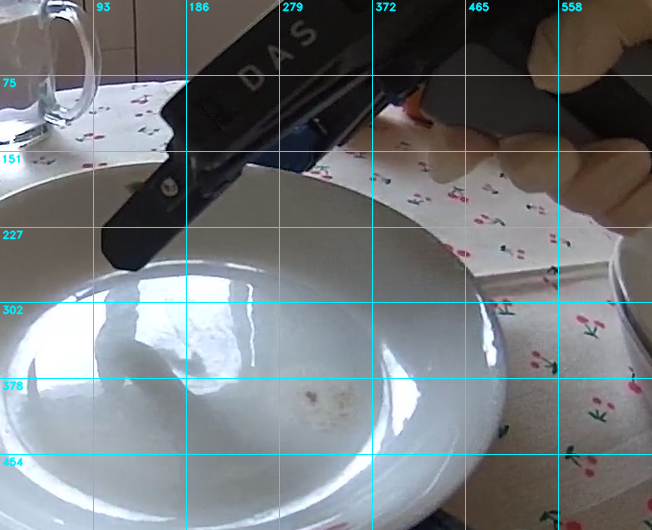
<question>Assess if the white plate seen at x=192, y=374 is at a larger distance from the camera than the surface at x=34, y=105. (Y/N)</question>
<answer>N</answer>
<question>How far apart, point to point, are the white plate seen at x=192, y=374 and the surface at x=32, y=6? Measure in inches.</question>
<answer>Somewhere around 9.5 in.</answer>
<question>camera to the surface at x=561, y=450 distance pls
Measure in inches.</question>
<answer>Approximately 7.3 in.</answer>
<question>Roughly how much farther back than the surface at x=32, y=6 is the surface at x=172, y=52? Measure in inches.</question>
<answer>Depth difference is 30.1 in.</answer>
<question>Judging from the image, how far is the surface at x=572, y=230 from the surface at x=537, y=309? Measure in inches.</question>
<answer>Roughly 3.7 in in a straight line.</answer>
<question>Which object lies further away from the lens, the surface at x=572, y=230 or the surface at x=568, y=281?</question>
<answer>The surface at x=572, y=230 sits farther back.</answer>
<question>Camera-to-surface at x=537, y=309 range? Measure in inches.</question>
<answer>10.0 in.</answer>
